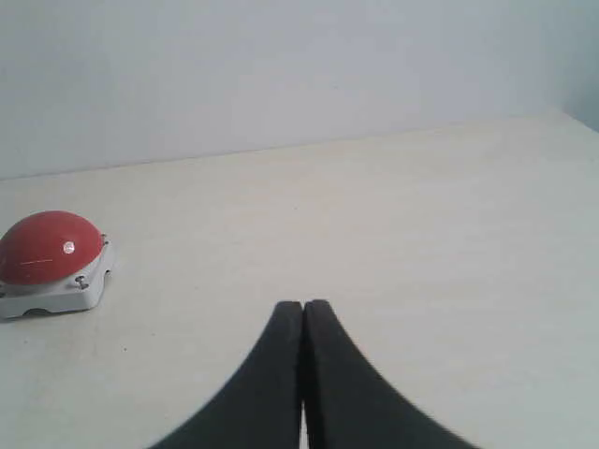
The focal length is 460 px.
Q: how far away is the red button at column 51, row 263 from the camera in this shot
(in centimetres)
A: roughly 40.3 cm
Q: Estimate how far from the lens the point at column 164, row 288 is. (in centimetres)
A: roughly 43.4 cm
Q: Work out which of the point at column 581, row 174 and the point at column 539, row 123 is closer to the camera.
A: the point at column 581, row 174
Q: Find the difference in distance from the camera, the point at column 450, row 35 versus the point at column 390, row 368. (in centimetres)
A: roughly 28.3 cm
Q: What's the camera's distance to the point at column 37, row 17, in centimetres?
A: roughly 57.1 cm
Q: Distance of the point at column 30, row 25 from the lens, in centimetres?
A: roughly 57.6 cm
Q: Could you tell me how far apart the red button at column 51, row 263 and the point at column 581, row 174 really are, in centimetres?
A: roughly 56.0 cm
